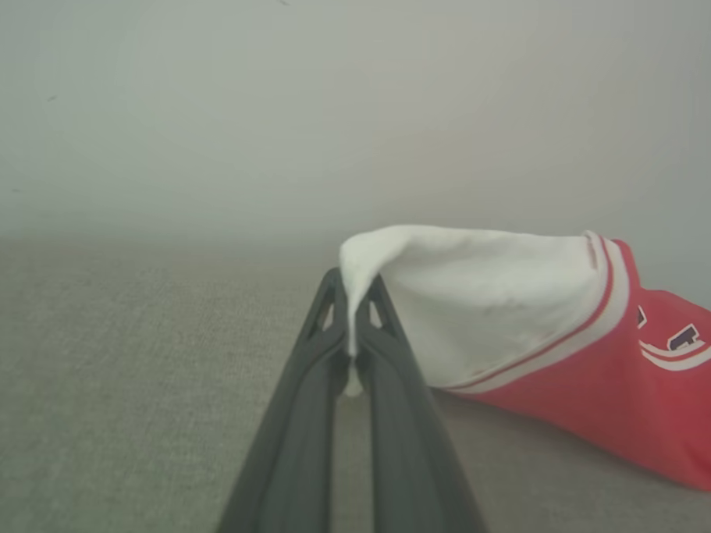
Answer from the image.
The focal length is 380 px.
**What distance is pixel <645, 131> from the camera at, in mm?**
approx. 363 millimeters

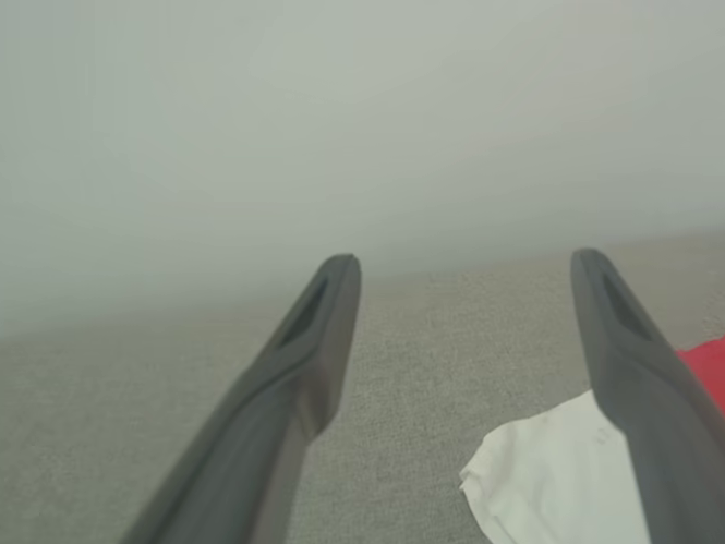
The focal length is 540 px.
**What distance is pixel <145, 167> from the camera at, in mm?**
approx. 551 millimeters

